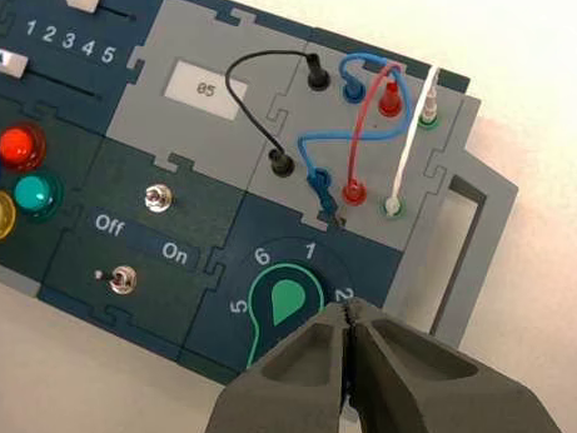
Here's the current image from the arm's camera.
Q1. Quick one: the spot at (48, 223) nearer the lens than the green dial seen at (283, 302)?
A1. nope

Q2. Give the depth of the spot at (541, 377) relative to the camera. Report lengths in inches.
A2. 14.1 inches

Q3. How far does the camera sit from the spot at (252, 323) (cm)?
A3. 31.2 centimeters

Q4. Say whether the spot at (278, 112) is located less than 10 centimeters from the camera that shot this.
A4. nope

